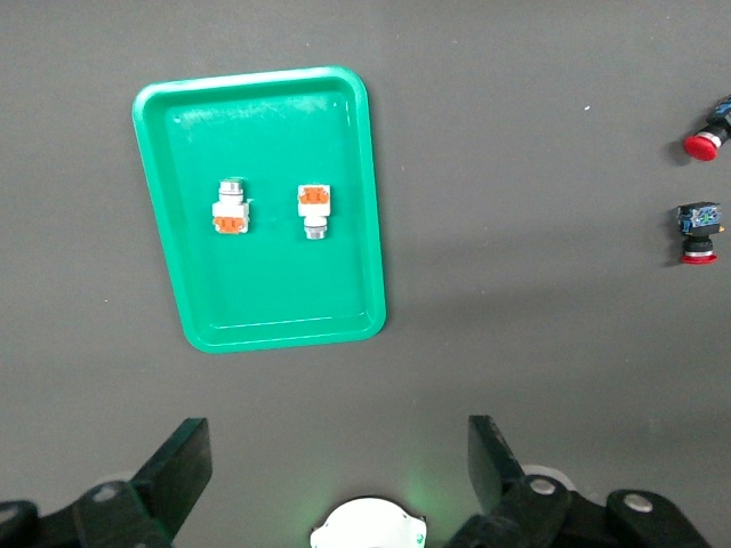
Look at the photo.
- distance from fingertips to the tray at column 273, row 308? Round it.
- 45 centimeters
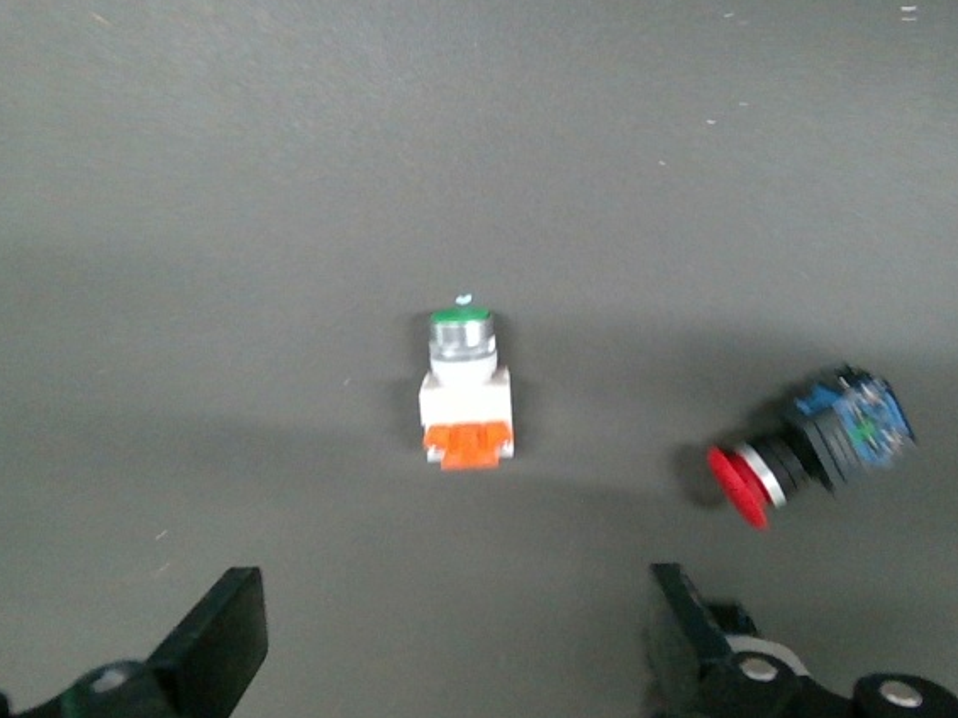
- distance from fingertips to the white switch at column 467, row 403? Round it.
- 11 centimeters
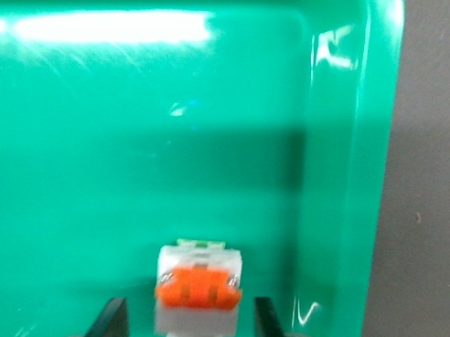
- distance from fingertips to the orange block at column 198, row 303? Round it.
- 2 centimeters
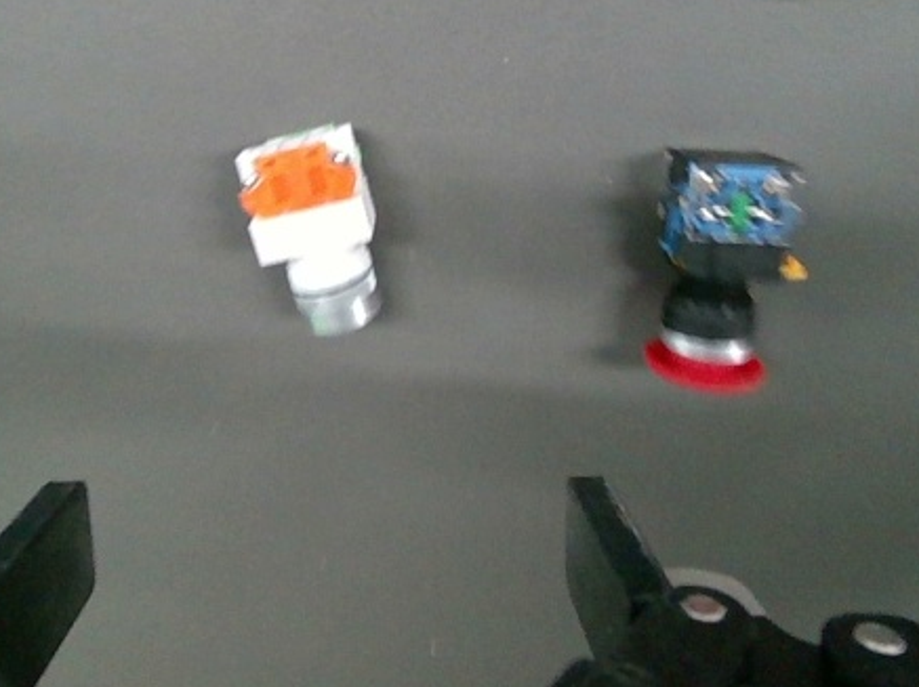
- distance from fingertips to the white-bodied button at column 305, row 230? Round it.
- 11 centimeters
